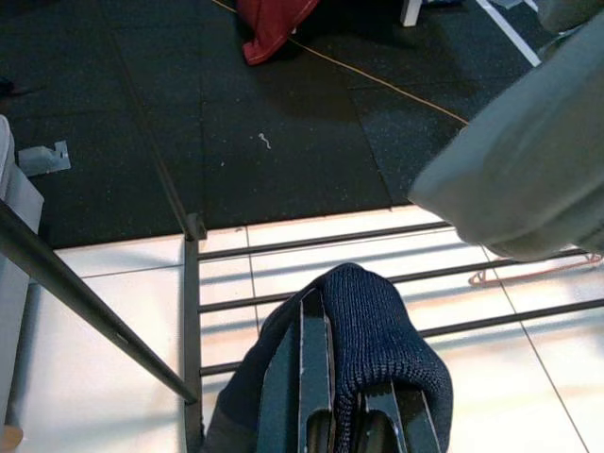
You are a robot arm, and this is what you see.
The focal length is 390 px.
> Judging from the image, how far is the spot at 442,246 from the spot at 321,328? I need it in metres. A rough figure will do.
That's roughly 0.90 m.
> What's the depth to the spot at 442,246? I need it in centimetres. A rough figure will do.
That's 92 cm.
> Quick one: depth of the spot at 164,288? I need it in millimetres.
840 mm or so.
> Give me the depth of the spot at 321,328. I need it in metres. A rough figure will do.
Maybe 0.09 m.
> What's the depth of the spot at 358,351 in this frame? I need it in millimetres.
Its depth is about 78 mm.
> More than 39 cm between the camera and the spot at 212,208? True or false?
True.
